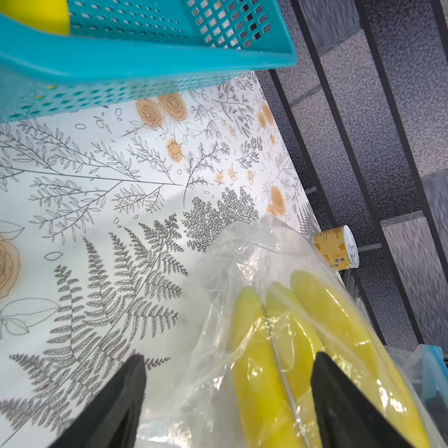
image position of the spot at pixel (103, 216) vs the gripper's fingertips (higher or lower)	higher
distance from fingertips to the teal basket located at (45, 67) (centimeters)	10.5
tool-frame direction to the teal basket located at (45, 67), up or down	up
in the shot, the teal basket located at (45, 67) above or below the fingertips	above
